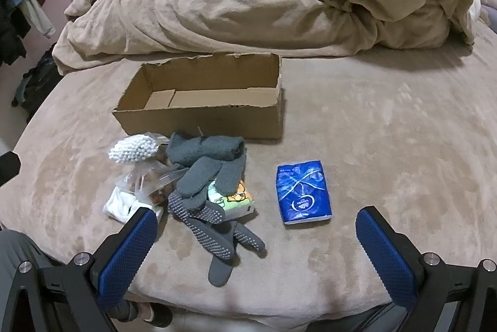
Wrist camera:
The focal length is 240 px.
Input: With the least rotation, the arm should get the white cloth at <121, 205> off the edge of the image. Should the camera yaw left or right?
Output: Right
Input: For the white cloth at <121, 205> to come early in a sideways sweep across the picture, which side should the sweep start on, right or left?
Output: Left
